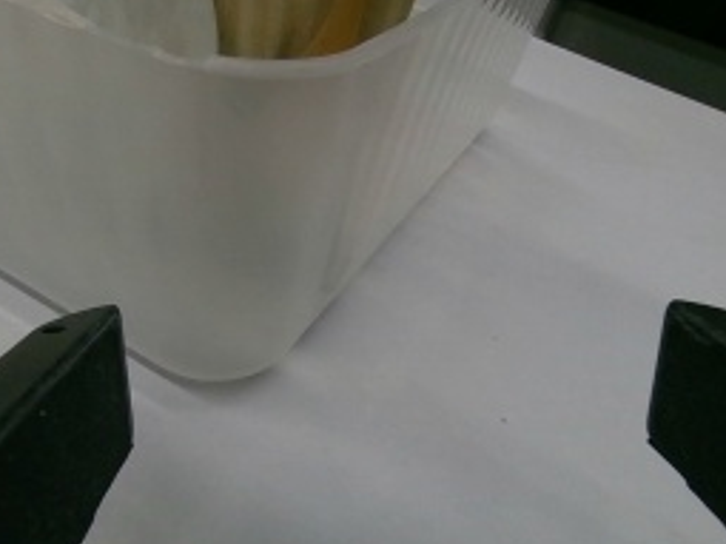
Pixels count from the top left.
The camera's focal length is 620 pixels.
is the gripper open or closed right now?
It's open, with the two fingers well apart.
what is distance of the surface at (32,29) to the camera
9.7 cm, roughly.
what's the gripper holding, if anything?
nothing between the fingers
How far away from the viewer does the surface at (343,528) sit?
13.7 cm from the camera.
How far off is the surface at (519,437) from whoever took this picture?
I'd say 16.8 cm.
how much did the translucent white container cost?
I can't tell its price from a photo.
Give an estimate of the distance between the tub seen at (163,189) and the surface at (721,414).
About 9.4 cm, straight-line.
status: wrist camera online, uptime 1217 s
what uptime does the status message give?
The uptime is 1217 s.
